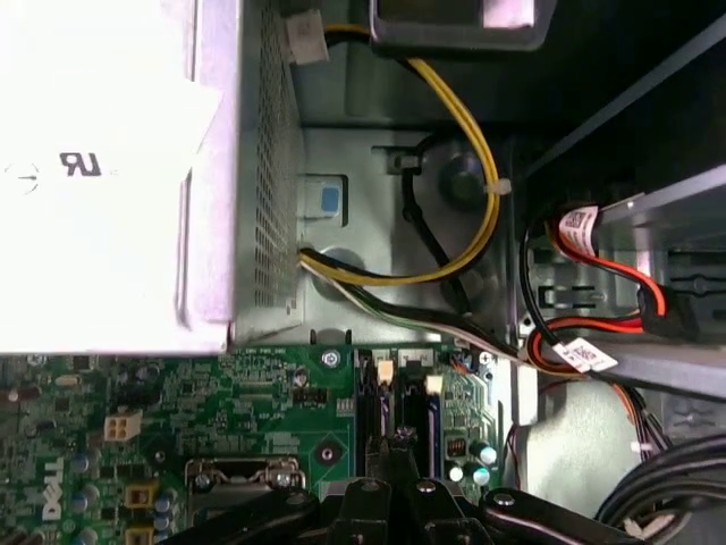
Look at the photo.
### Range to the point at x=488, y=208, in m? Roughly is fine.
0.16 metres.

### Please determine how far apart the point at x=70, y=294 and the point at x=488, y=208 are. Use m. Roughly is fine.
0.13 metres.

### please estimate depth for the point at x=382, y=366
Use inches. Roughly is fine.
8 inches.

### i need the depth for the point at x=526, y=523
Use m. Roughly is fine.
0.09 metres.

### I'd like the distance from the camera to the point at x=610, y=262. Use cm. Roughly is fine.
15 centimetres.

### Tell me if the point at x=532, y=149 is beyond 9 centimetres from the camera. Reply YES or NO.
YES.

